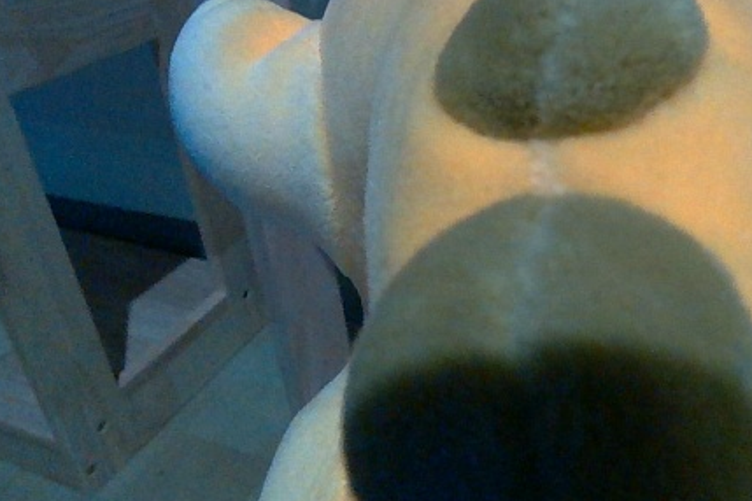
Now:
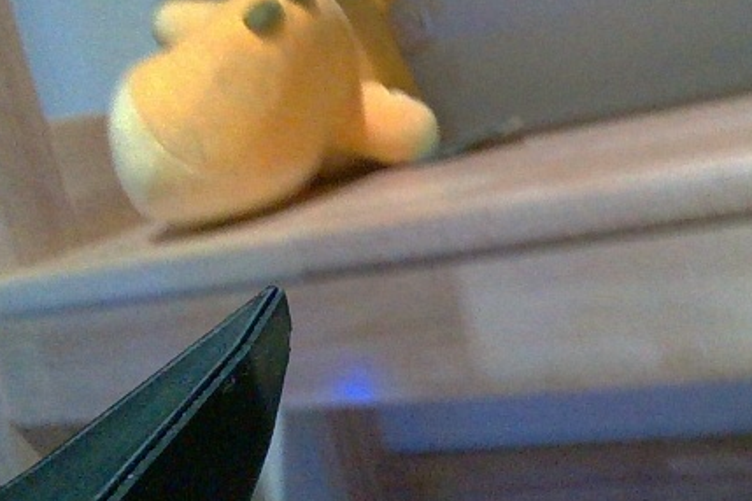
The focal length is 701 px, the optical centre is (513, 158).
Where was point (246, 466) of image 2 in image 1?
on the gripper
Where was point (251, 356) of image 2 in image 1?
on the gripper
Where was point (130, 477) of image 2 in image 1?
on the gripper
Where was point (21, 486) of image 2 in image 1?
on the gripper
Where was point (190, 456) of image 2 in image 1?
on the gripper
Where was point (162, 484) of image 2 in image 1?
on the gripper
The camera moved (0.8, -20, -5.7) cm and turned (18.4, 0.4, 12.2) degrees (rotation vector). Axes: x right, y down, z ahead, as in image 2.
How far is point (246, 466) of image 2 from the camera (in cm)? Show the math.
Match in image 1: it moves with the camera, so can't triangulate
Depth by eye ≈ 8.6 cm
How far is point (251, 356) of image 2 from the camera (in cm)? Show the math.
Match in image 1: it moves with the camera, so can't triangulate
Depth by eye ≈ 8.7 cm
